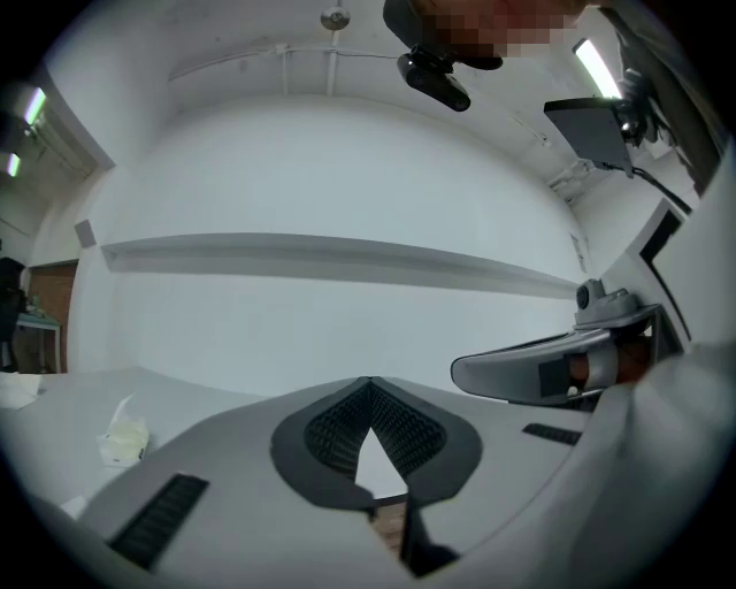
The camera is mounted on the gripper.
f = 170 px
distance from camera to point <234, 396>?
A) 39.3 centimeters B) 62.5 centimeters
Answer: B) 62.5 centimeters
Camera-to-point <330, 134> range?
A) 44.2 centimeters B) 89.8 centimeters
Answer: B) 89.8 centimeters
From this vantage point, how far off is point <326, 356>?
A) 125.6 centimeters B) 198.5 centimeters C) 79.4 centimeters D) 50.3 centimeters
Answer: C) 79.4 centimeters
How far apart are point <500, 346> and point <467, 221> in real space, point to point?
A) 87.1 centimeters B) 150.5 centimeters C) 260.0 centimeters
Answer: A) 87.1 centimeters
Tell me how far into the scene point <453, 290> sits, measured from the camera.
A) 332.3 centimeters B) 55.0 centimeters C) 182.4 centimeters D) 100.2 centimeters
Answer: D) 100.2 centimeters
